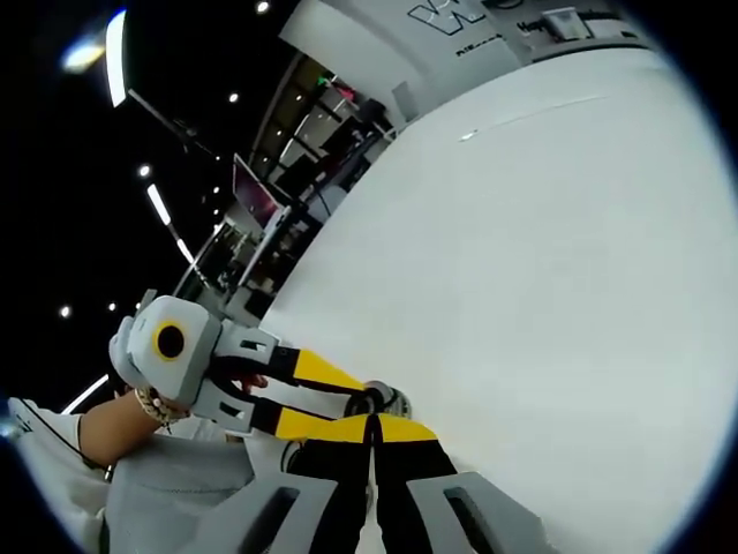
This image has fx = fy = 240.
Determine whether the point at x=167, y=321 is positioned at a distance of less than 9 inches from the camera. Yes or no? yes
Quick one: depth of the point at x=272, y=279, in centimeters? Estimated at 401.1 centimeters.
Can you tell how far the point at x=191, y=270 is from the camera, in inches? Looks like 173.7 inches.
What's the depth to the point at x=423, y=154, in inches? 17.7 inches from the camera.
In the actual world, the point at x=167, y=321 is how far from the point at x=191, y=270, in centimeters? Approximately 584.9 centimeters.
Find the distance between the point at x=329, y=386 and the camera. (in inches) Approximately 5.7 inches.
